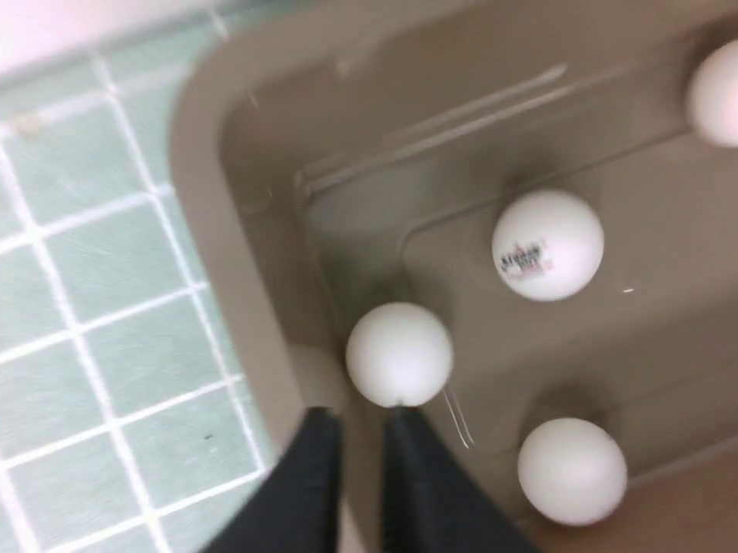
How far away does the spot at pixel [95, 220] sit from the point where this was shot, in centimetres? approx. 27.8 cm
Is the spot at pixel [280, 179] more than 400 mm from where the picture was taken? no
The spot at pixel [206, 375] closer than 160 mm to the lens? no
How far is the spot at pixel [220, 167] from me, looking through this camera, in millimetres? approx. 191 mm
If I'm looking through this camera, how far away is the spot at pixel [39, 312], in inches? approx. 10.9 in
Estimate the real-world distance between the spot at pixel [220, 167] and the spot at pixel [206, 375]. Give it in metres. approx. 0.120 m
